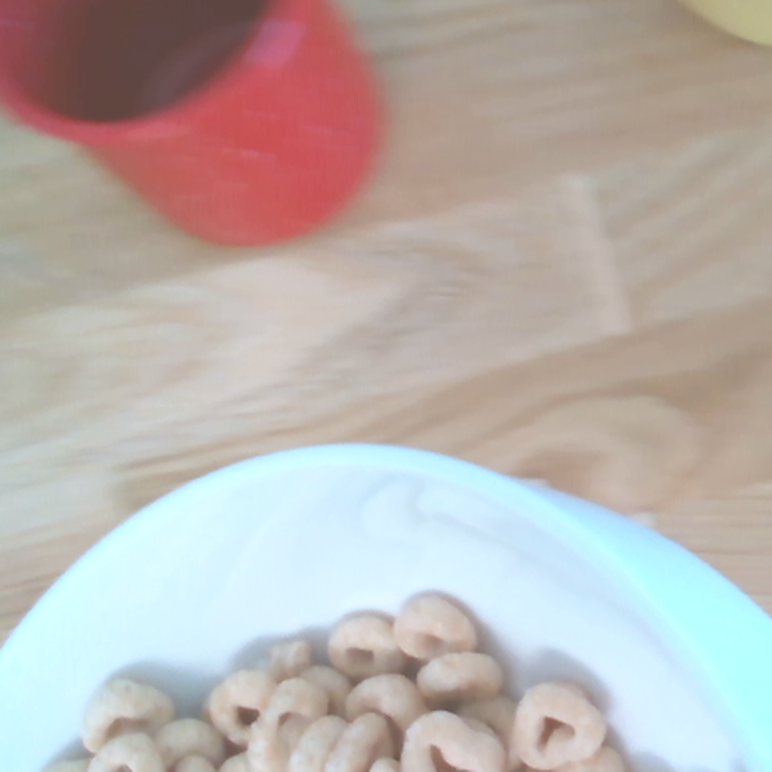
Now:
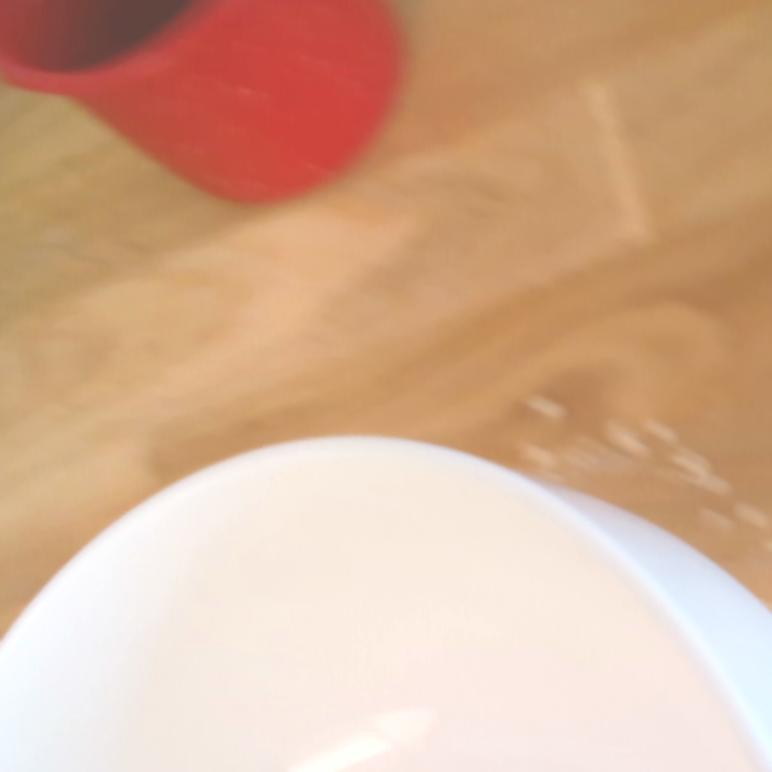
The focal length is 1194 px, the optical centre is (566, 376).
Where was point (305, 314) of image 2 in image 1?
[280, 363]
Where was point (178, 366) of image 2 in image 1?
[144, 401]
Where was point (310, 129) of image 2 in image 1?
[310, 189]
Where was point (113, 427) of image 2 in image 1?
[70, 456]
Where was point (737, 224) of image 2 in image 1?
[706, 328]
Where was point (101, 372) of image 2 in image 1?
[59, 398]
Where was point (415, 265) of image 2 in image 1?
[395, 327]
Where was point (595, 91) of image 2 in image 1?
[580, 183]
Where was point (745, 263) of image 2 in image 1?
[711, 366]
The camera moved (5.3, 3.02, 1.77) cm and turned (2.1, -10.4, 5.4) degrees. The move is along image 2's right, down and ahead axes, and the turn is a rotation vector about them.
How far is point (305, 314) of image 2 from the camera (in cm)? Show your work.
Match in image 1: (280, 363)
Lens distortion: small
With the camera's turn undone = (280, 363) rotated by (-2.1, 10.4, -5.4) degrees = (504, 423)
Parallax in x = 504 - 305 = 199 px
Pixels from centre = 504 - 566 = -62 px
Depth = (focal length * move right - pixels from centre * move ahead) / parallax = (1194 * 5.3 - (-62) * 1.77) / 199 = (6328.2 - (-109.74)) / 199 = 6437.94 / 199 = 32.4 cm
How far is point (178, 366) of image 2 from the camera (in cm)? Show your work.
Match in image 1: (144, 401)
Lens distortion: small
With the camera's turn undone = (144, 401) rotated by (-2.1, 10.4, -5.4) degrees = (381, 471)
Parallax in x = 381 - 178 = 203 px
Pixels from centre = 381 - 566 = -185 px
Depth = (focal length * move right - pixels from centre * move ahead) / parallax = (1194 * 5.3 - (-185) * 1.77) / 203 = (6328.2 - (-327.45)) / 203 = 6655.65 / 203 = 32.8 cm
